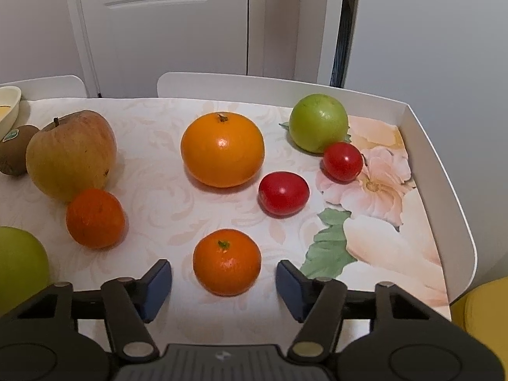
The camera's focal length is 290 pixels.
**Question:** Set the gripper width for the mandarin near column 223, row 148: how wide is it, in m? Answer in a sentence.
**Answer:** The true width of the mandarin near column 223, row 148 is 0.060 m.

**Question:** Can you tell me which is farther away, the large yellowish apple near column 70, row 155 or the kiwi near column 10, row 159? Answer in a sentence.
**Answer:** Between the large yellowish apple near column 70, row 155 and the kiwi near column 10, row 159, the object deeper in the scene is the kiwi.

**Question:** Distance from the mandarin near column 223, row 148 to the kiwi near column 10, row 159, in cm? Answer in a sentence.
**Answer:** The mandarin near column 223, row 148 lies at a distance from the kiwi near column 10, row 159 of about 20.0 cm.

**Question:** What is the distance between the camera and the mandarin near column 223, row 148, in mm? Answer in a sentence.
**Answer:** Relative to the camera, the mandarin near column 223, row 148 sits at a depth of 191 mm.

